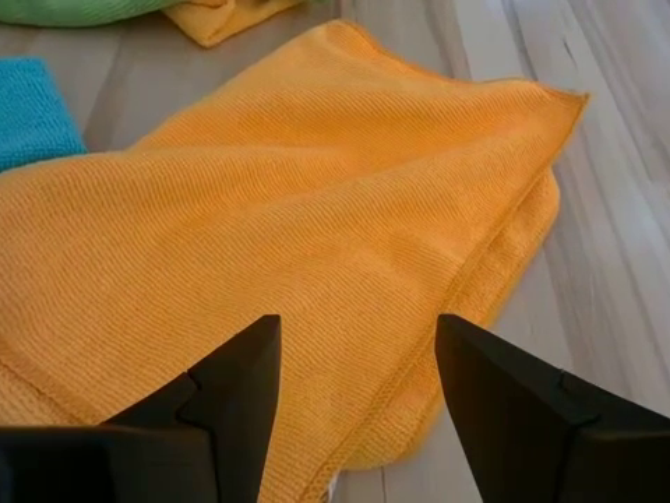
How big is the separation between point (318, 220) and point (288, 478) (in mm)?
115

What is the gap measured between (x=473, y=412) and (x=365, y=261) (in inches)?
5.01

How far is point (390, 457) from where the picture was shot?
174mm

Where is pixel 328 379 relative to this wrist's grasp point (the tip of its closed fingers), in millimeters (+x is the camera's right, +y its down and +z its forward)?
(-10, 31, 68)

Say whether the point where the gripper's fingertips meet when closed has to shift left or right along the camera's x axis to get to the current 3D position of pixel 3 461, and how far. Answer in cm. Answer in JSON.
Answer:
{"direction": "left", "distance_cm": 3.4}

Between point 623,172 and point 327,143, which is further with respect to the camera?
point 623,172

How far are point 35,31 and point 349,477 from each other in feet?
0.98

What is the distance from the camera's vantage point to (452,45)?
337 millimetres

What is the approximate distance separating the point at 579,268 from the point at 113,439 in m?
0.26

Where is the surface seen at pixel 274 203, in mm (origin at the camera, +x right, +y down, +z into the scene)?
(-29, -23, 216)

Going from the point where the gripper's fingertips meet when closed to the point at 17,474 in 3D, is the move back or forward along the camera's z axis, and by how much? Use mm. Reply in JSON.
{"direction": "back", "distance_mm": 74}

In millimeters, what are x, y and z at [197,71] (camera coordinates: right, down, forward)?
(-83, -108, 271)

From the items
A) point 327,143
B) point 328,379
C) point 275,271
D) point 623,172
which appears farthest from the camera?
point 623,172

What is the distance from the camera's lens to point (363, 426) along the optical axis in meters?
0.17

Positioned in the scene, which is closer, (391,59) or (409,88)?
(409,88)

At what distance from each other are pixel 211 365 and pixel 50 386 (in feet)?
0.36

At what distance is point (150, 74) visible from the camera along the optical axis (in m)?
0.26

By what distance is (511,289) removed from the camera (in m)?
0.23

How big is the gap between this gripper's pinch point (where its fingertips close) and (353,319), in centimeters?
8.6

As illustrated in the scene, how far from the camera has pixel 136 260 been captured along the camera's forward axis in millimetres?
184

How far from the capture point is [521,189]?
255 millimetres

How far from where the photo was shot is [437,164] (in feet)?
0.80

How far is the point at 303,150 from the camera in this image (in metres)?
0.24

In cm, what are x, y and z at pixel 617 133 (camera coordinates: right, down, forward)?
(19.8, -8.3, 32.0)

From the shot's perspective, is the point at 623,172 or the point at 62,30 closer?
the point at 62,30

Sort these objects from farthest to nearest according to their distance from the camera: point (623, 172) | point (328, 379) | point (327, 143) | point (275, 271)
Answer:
point (623, 172) → point (327, 143) → point (275, 271) → point (328, 379)

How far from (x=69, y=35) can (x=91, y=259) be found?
0.566 feet
